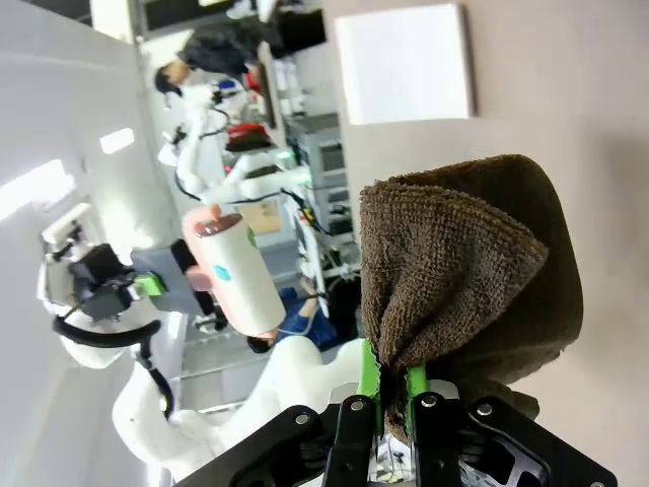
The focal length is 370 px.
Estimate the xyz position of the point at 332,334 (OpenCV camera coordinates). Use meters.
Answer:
(0.093, 0.560, 2.565)

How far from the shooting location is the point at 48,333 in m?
1.84

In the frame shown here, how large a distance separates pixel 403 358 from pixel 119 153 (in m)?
4.24

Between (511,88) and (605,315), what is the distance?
0.17 metres

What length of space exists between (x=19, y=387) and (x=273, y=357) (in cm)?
171.2

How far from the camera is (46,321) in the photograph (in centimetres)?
184.8

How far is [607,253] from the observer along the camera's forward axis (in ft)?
0.59

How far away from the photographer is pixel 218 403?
3425 mm

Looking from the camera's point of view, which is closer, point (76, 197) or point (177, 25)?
point (76, 197)

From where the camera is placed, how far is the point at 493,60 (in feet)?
0.78

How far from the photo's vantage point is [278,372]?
28.41 inches

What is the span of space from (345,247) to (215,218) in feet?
6.99

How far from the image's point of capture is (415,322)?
0.12 m

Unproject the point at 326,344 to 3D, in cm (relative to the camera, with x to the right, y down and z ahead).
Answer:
(5.1, 65.1, 263.7)

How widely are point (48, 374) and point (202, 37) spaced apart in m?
2.17

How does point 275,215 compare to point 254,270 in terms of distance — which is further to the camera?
point 275,215

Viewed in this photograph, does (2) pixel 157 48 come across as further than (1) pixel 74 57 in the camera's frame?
Yes

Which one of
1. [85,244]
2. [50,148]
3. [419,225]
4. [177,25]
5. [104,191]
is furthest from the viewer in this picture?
[177,25]

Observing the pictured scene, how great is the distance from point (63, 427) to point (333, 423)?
2438mm

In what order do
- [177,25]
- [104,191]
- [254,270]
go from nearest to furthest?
[254,270], [104,191], [177,25]

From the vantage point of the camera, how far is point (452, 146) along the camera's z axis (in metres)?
0.34

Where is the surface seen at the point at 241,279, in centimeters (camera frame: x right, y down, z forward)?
(-6.3, 2.0, 29.8)

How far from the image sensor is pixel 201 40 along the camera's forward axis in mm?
1762
